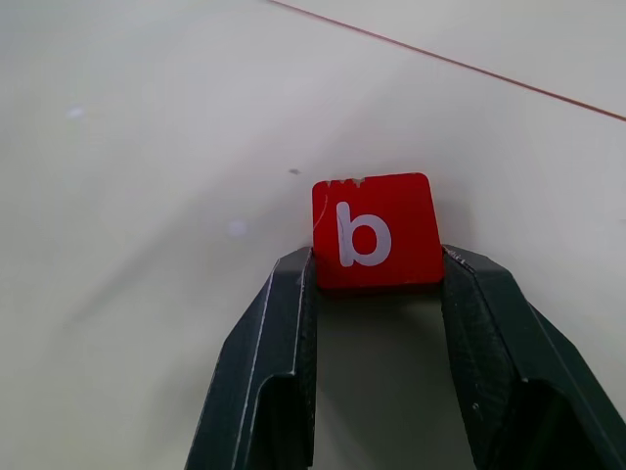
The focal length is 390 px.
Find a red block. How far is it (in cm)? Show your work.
Position in the image: (375, 222)
Edge pixels: (313, 236), (436, 227)
Span in the image = sqrt((436 - 313)**2 + (236 - 227)**2) = 123 px
Actual span ~ 3.0 cm
Depth = focal length * actual span / span in the image = 390 * 3.0 / 123 = 9.5 cm
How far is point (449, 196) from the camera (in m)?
0.112
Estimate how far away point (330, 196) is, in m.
0.104
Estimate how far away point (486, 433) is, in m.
0.066
